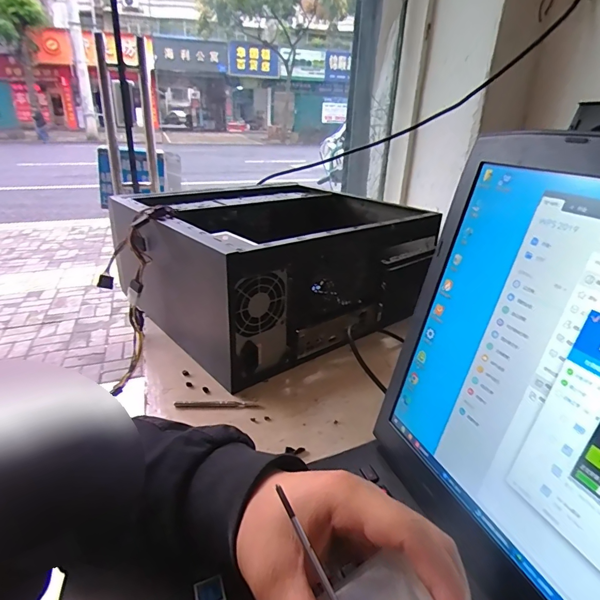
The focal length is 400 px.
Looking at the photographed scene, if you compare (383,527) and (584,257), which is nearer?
(383,527)

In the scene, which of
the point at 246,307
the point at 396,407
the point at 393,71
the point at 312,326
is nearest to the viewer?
the point at 396,407

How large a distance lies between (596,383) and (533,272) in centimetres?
6.8

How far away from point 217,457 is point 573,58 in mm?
808

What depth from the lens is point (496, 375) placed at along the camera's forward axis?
0.840 feet

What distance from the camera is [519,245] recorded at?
0.246 m

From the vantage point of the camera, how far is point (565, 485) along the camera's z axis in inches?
8.39

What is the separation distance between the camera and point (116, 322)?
207.8cm

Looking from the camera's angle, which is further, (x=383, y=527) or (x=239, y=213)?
(x=239, y=213)

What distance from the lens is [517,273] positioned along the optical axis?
24.5 centimetres

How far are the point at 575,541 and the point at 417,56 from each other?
88.3 cm

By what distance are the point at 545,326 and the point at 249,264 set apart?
29.1 centimetres

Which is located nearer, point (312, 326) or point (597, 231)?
point (597, 231)

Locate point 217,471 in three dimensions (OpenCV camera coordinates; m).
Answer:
(-0.052, 0.107, 0.251)

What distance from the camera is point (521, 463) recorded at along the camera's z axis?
236 mm

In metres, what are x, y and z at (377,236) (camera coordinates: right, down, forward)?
(0.107, -0.087, 0.553)

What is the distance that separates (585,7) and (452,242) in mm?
609

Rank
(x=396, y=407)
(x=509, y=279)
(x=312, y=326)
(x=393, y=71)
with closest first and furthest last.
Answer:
(x=509, y=279)
(x=396, y=407)
(x=312, y=326)
(x=393, y=71)

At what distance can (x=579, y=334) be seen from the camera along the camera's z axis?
8.35 inches

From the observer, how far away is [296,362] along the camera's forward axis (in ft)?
1.768

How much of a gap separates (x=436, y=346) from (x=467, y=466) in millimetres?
85

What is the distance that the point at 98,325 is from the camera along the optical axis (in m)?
2.059

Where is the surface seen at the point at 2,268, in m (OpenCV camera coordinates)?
(-1.769, -0.186, 2.387)
